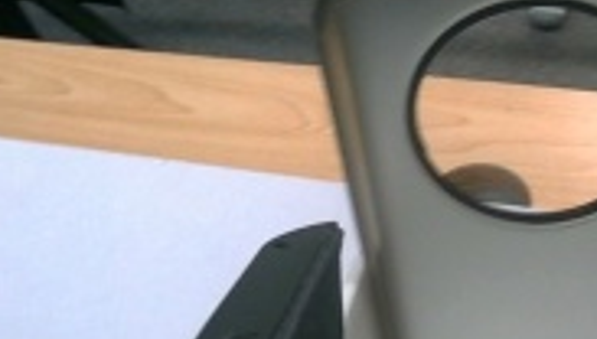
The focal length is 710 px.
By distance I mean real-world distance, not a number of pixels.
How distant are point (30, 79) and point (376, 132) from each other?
37.8 cm

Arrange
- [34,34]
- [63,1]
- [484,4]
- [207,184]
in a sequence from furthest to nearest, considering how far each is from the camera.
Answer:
[34,34], [63,1], [207,184], [484,4]

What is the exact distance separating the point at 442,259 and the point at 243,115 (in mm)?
255

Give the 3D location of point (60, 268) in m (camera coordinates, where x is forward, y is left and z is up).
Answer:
(0.332, 0.100, -0.044)

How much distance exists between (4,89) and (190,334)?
25.6 cm

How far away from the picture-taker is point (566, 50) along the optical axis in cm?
136.4

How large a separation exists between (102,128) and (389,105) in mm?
312

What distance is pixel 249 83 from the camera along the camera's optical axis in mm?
428

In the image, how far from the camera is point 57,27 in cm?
172.8

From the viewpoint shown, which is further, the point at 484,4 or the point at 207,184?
the point at 207,184

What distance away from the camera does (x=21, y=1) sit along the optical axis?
1600 millimetres

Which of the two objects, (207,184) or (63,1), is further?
(63,1)

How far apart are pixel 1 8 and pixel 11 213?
1.381 metres

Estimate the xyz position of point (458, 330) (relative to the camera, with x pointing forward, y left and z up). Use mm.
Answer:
(179, -41, -42)

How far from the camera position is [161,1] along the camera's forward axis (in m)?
1.838

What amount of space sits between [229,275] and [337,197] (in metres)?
0.058

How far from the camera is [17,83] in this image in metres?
0.483

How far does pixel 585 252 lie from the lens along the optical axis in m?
0.155

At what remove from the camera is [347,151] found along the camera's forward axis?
0.154 m

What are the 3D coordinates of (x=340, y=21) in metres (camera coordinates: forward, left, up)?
(0.136, -0.008, 0.027)

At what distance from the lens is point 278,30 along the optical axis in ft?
5.424

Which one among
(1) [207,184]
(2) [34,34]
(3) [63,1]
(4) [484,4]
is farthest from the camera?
(2) [34,34]

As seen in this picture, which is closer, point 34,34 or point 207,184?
point 207,184
